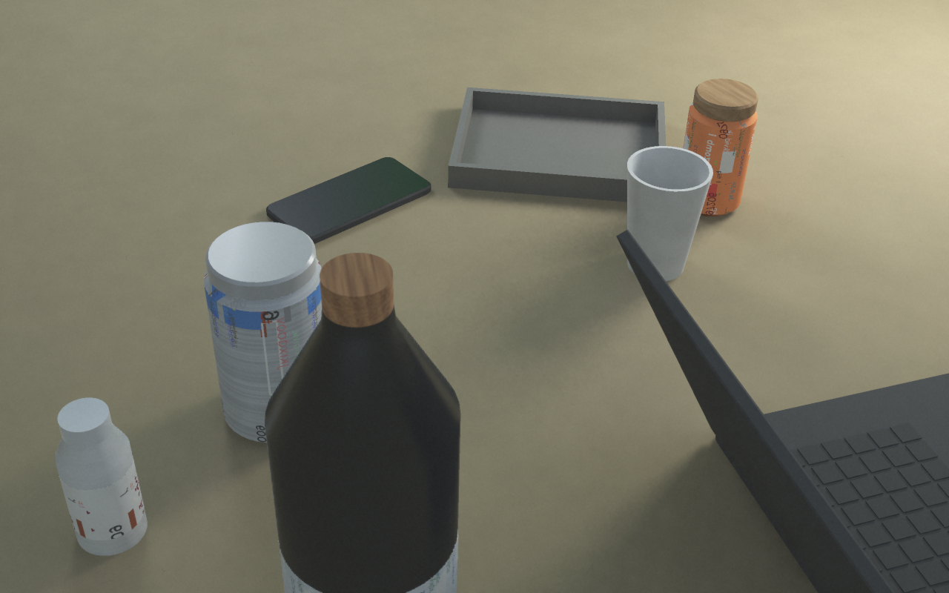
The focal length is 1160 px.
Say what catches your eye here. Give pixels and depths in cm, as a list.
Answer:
- jar (723, 138): 101.5 cm

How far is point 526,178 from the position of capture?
1085 millimetres

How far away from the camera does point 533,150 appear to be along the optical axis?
115.2 cm

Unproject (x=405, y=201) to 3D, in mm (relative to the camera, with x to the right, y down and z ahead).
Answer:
(-64, -88, 1073)

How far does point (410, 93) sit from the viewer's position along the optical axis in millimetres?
1244

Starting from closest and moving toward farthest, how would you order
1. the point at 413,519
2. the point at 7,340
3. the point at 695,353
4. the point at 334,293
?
the point at 334,293 → the point at 413,519 → the point at 695,353 → the point at 7,340

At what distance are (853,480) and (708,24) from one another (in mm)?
755

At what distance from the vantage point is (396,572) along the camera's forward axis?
52.9cm

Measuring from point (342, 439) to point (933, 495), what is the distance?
0.48 metres

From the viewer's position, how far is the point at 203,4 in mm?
1409

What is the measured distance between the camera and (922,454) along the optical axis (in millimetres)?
819

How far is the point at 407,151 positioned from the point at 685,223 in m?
0.32

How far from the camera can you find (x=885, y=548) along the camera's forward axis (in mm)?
751

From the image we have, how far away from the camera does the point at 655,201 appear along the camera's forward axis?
0.94m

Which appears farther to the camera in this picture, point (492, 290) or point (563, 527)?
point (492, 290)

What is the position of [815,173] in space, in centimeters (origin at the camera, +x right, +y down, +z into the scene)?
(33.3, -12.1, 113.7)

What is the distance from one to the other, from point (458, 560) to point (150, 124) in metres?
0.64

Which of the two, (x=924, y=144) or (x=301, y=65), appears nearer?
(x=924, y=144)
